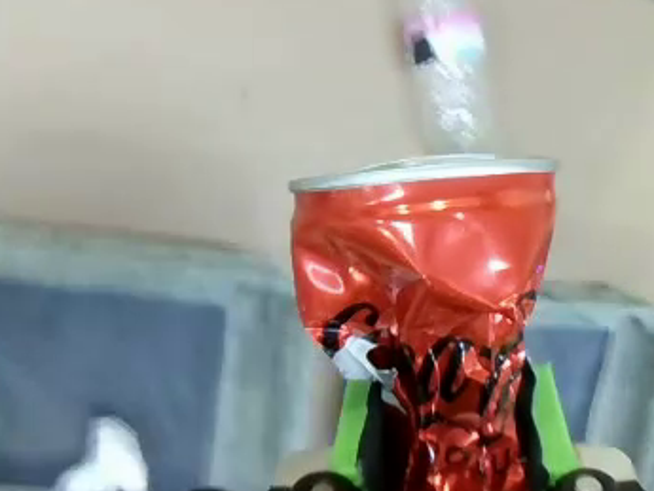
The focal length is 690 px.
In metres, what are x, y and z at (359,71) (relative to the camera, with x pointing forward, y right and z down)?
(0.504, 0.023, -0.131)

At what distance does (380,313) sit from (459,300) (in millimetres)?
15

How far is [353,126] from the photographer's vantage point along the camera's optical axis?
50.8 centimetres

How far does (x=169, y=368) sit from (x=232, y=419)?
0.200ft

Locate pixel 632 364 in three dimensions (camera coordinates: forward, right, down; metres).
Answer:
(0.591, 0.282, 0.114)

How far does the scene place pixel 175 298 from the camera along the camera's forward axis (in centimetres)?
48.1

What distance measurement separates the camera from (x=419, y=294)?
0.121 metres

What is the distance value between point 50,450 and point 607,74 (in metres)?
0.559

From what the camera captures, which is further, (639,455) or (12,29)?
(639,455)

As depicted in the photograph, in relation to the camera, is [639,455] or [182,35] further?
[639,455]

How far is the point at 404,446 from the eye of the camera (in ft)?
0.449

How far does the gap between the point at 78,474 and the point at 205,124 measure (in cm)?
26.6

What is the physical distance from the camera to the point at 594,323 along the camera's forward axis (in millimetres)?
588

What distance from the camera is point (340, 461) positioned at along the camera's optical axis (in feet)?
0.392

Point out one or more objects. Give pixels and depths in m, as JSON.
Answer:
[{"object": "crushed red can", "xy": [435, 279], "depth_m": 0.119}]

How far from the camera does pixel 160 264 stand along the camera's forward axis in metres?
0.415

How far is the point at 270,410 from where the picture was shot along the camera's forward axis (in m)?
0.494

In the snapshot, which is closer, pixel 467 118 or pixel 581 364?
pixel 467 118
